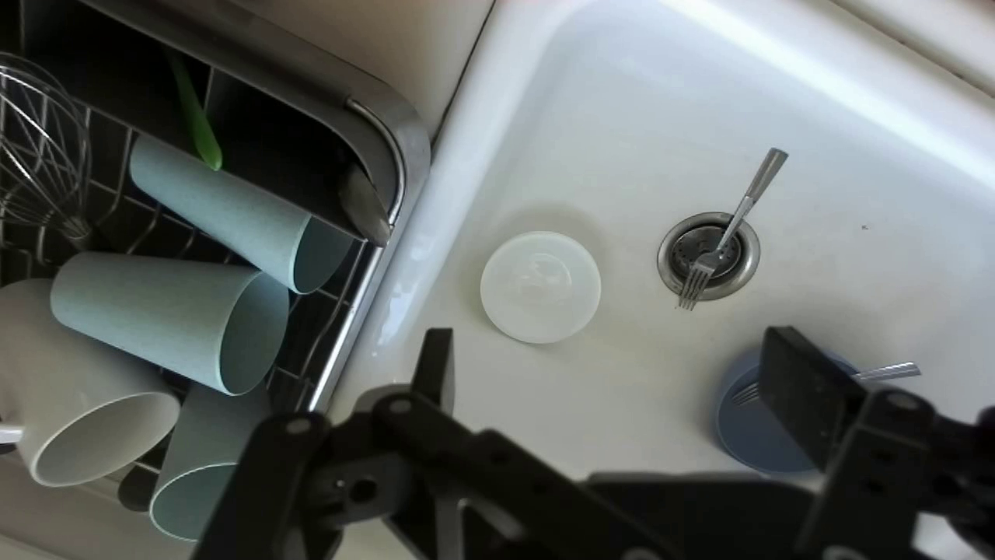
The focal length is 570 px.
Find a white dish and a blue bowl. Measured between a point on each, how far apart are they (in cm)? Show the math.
White dish: pixel (540, 288), depth: about 65.5 cm
Blue bowl: pixel (753, 435), depth: about 68.8 cm
Gap across the image: about 31.5 cm
Depth gap = 68.8 - 65.5 = 3.3 cm
Total distance = sqrt(gap across the image^2 + depth gap^2) = sqrt(31.5^2 + 3.3^2) = 31.7 cm
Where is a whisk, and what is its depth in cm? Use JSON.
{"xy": [74, 225], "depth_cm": 43.7}
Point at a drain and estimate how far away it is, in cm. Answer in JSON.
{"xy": [689, 245], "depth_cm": 65.8}
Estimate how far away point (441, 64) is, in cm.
40.4
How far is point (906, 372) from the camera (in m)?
0.607
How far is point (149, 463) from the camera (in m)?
0.484
